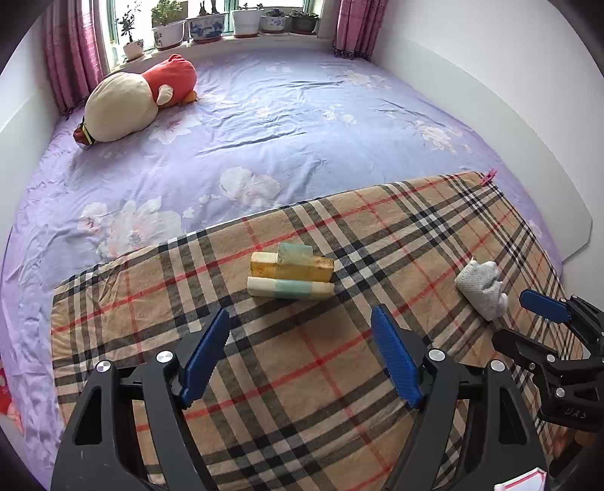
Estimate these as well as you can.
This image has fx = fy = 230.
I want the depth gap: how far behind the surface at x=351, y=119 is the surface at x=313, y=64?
Roughly 0.303 m.
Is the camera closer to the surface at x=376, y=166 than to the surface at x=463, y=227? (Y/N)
N.
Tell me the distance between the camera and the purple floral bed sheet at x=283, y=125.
Roughly 0.673 m.
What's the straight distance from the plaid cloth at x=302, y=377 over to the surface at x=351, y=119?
Roughly 0.870 m.
